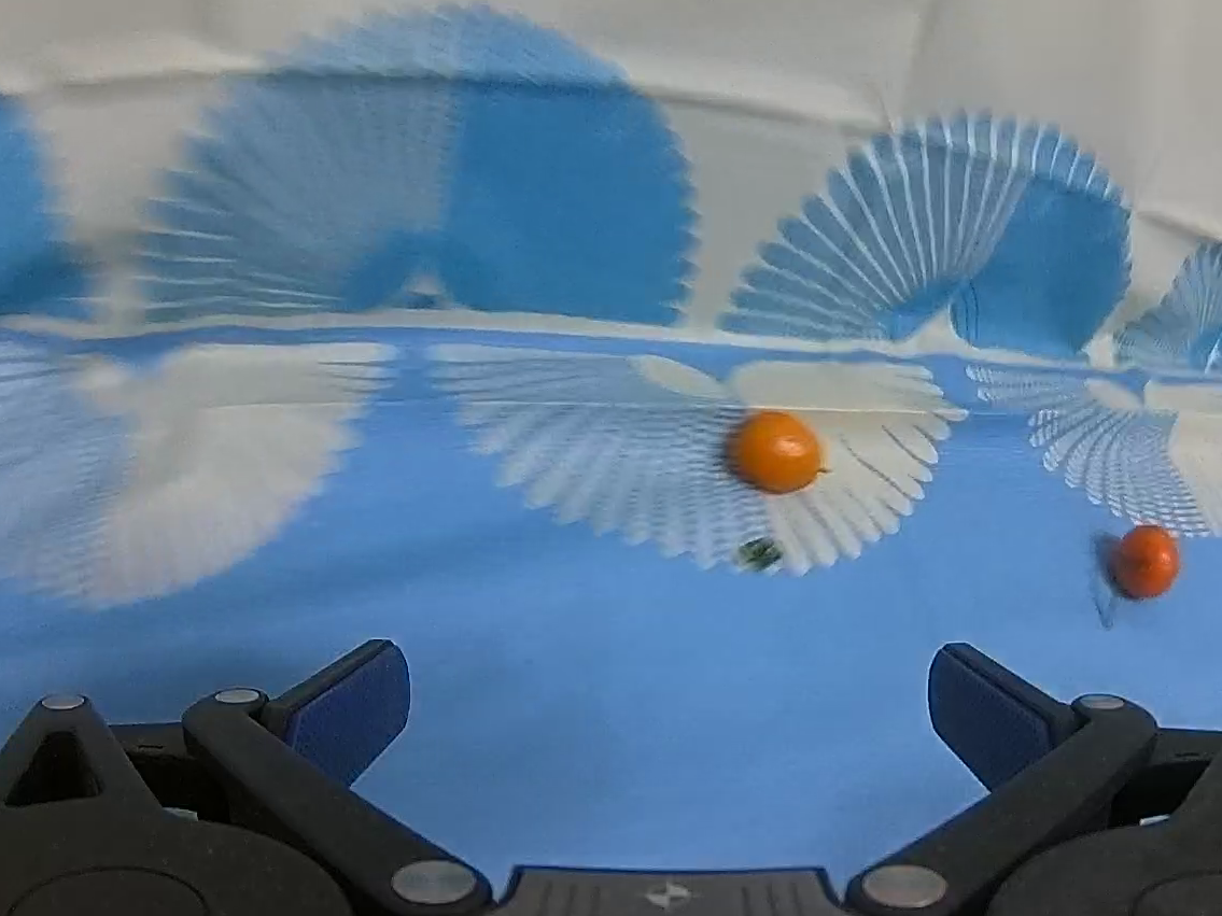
If the image were flipped only top to bottom, which side of the redder fruit at (1147, 561) would the lighter orange fruit at (778, 450) be on, right or left?

Left.

To wedge a folded napkin into the gap between the redder fruit at (1147, 561) and the lighter orange fruit at (778, 450), which side of the redder fruit at (1147, 561) should it go against, from the camera's view: right or left?

Left.

